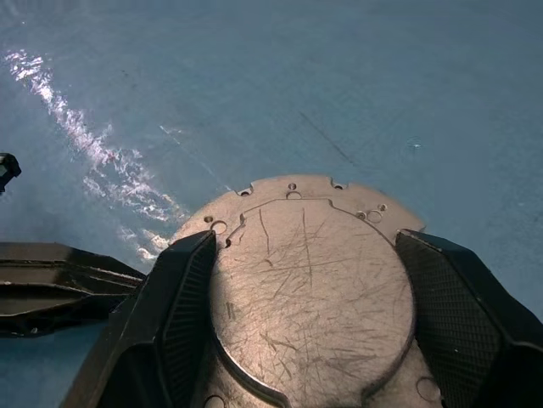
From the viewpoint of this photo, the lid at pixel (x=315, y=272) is 9.0cm away.
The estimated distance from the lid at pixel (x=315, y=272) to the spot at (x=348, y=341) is 1.9cm.
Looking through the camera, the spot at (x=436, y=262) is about 7.9cm away.
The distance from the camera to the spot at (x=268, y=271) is 9.1cm.
